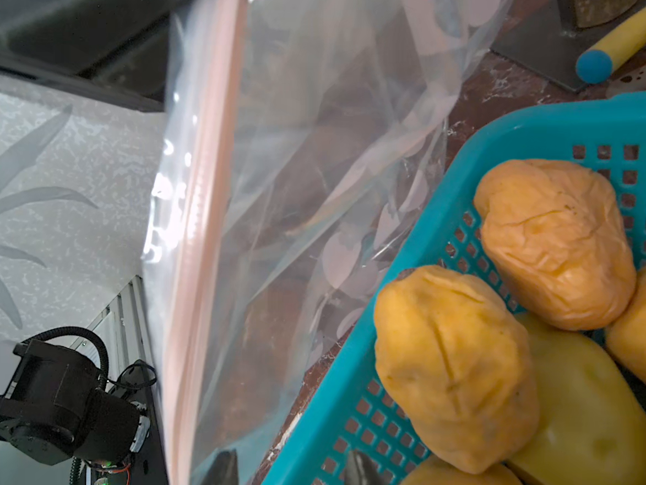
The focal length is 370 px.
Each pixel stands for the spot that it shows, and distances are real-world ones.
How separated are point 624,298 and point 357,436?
0.141 m

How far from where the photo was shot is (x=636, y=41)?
313 millimetres

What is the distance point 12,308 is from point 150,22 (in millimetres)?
711

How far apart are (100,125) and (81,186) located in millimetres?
95

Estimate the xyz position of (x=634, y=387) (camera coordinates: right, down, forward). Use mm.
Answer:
(162, 71, 209)

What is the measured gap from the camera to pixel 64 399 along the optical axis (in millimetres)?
312

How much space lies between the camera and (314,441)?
176mm

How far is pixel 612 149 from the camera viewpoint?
202 millimetres

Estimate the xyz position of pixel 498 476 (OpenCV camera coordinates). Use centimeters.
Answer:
(7.8, 9.9, 17.3)

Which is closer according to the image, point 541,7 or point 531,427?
point 531,427

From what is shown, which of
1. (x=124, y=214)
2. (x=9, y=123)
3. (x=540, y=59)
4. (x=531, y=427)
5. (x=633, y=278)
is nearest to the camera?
(x=531, y=427)

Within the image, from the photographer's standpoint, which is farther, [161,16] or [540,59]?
[540,59]

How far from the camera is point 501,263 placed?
201mm

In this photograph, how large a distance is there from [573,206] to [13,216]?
2.261 feet

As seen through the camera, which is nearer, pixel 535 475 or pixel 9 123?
pixel 535 475

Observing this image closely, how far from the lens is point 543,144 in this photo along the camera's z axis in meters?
0.221

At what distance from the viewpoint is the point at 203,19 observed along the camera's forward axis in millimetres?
73

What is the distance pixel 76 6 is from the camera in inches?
2.62

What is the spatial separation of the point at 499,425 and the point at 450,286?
0.181 feet

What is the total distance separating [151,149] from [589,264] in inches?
23.72

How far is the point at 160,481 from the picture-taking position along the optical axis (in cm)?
33.5

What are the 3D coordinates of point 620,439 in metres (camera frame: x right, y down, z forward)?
(0.125, 0.078, 0.168)

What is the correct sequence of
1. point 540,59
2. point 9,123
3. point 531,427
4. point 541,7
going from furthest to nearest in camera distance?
point 9,123 > point 541,7 > point 540,59 > point 531,427
